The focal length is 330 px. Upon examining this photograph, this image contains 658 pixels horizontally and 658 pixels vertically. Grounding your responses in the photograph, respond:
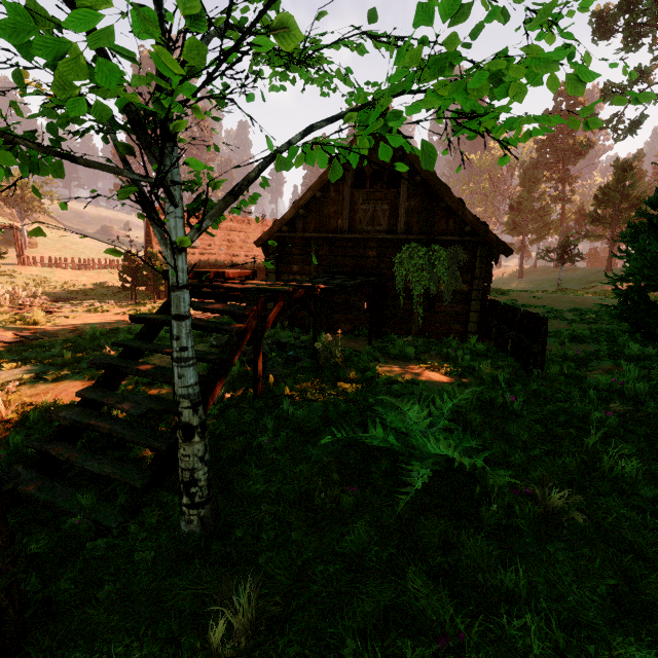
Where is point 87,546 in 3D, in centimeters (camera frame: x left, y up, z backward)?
(180, -162, -246)

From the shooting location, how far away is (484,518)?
2.66 meters

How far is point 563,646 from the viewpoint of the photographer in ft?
6.06

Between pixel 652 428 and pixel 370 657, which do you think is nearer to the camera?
pixel 370 657

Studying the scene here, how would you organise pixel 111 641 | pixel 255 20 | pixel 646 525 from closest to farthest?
pixel 255 20 < pixel 111 641 < pixel 646 525

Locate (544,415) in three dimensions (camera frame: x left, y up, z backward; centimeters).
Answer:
(-306, -123, -468)

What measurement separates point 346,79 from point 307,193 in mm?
9904

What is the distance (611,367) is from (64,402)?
10954 millimetres

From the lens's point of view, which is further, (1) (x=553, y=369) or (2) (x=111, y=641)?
(1) (x=553, y=369)

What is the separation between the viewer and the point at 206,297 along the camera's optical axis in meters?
4.74

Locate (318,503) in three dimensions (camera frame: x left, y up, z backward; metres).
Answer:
(0.09, -1.47, -2.78)

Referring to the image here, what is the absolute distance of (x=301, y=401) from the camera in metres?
4.77

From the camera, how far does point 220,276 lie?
582cm

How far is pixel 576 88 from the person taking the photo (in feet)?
5.61

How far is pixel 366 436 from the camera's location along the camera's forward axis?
11.6 ft

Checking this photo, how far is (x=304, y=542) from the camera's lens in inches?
97.3

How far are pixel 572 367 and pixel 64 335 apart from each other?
13484 millimetres

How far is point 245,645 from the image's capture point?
1.89m

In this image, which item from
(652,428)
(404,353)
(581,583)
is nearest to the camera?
(581,583)

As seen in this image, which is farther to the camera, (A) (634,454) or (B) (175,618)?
(A) (634,454)

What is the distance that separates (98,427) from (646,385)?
25.8ft

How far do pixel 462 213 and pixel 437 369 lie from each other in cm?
636

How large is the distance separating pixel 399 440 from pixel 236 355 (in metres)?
2.19
